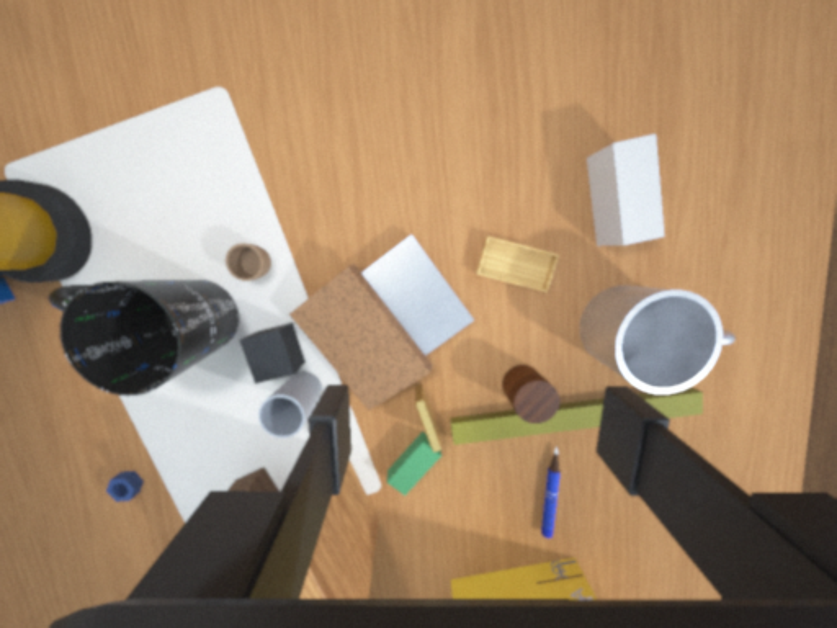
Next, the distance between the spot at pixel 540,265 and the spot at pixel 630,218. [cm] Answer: 8.1
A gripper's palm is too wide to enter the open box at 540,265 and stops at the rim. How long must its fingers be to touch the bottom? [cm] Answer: 1.1
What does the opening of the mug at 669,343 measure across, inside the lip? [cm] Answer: 7.7
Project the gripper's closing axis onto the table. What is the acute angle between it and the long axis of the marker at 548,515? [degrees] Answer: 88
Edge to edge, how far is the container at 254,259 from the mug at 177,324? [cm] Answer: 2.2
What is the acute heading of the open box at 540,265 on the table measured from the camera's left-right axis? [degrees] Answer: 14
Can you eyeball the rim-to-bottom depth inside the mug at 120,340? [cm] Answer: 9.4
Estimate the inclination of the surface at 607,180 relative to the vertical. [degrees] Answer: 0
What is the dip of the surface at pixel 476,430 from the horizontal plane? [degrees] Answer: 0
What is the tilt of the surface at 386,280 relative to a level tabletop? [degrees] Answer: 0
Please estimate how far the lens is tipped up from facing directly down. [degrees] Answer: 10
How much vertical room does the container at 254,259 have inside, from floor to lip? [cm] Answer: 2.0
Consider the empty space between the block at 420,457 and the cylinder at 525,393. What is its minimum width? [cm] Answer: 8.6
